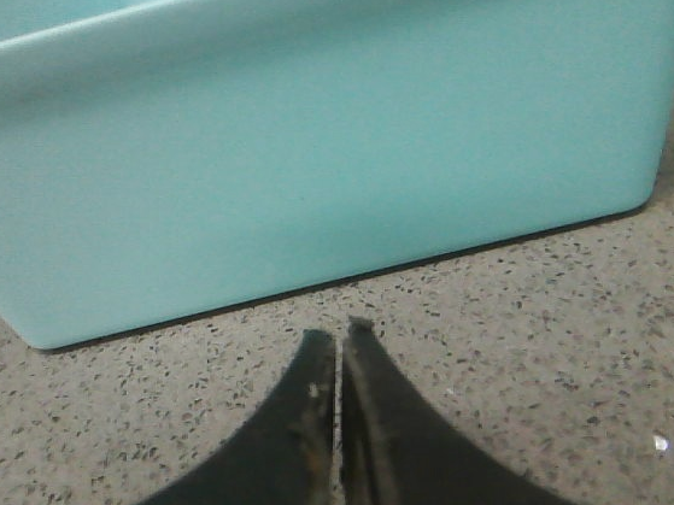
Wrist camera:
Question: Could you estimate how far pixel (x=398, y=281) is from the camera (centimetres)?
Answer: About 19.9 cm.

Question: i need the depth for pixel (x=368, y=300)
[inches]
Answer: About 7.7 in.

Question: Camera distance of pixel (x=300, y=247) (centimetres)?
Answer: About 18.7 cm.

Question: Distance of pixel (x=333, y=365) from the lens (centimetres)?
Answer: About 9.7 cm.

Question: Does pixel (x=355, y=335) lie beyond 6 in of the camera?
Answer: No.

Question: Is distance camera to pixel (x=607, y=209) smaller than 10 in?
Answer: Yes.

